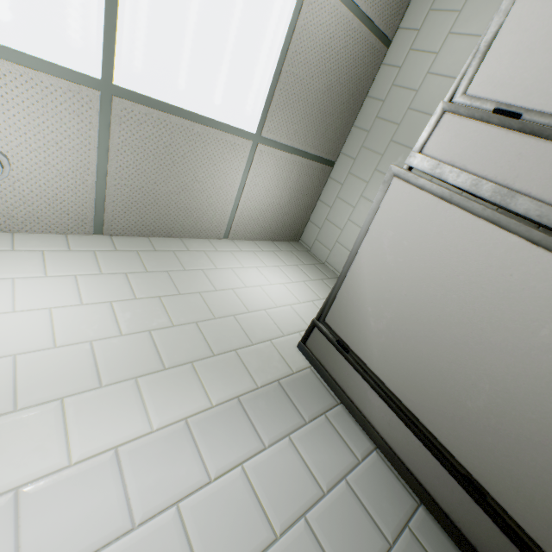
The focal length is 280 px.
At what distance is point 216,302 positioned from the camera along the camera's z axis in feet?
5.84

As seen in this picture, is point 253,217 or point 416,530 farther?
point 253,217

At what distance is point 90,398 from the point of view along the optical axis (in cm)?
105

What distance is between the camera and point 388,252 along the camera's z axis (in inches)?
43.2

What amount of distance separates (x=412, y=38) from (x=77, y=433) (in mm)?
3237

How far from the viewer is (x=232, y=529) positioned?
2.92 ft

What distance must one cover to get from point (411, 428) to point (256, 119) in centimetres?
212

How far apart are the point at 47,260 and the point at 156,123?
1017 millimetres

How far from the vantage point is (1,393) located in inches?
37.7

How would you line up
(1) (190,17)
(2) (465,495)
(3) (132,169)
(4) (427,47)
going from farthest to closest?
1. (4) (427,47)
2. (3) (132,169)
3. (1) (190,17)
4. (2) (465,495)

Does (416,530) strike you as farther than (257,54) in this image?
No

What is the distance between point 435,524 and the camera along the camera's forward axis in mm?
1138

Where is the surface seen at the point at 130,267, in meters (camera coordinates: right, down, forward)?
(-0.92, -0.05, 1.75)

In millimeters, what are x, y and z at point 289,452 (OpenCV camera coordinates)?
(56, 741, 1160)

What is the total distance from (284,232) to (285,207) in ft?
0.99

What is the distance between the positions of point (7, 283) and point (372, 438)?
74.2 inches

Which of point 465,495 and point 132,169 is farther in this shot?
point 132,169

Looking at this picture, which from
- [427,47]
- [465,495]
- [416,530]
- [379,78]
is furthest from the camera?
[379,78]

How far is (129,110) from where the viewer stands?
158 centimetres

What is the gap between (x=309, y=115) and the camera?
7.43 feet

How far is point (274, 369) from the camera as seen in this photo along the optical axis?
1501mm

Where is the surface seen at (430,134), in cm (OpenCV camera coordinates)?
(59, -53, 104)

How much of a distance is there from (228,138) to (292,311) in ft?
4.40
